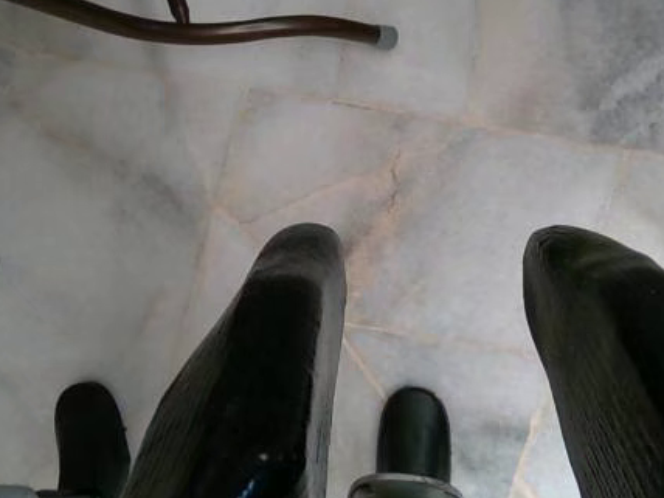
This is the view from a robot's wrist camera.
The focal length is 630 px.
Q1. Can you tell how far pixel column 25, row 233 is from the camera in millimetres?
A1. 740

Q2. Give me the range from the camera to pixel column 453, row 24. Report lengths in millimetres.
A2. 704

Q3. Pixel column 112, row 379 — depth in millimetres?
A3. 700

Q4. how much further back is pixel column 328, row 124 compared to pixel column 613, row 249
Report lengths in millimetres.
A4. 623

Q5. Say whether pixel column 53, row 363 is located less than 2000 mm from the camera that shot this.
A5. yes

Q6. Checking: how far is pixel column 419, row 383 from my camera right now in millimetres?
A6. 654

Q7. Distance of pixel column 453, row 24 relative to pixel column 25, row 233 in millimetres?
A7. 554

